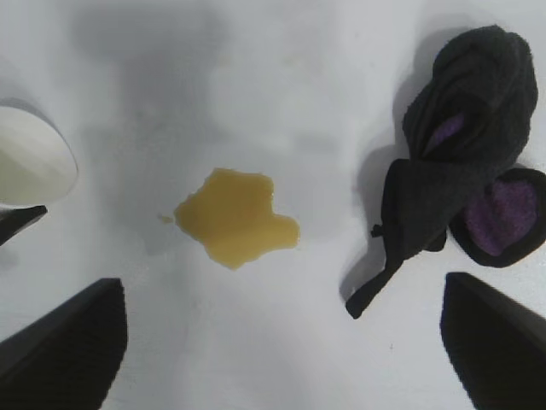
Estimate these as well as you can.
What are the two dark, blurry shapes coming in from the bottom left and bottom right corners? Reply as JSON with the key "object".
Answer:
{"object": "gripper fingers"}
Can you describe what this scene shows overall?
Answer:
A pale surface is seen from above, with a yellowish-brown patch like a spill near the middle. A crumpled black cloth item with purple areas lies on the right, and part of a white rounded object shows at the left edge. Two dark gripper fingers reach in from the bottom corners.
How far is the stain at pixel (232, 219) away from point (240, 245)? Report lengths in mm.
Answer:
17 mm
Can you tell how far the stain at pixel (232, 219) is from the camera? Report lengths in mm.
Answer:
269 mm
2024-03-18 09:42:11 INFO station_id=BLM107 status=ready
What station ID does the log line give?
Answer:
BLM107
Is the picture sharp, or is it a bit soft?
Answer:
The picture is a bit soft, with little fine detail on the pale surface.
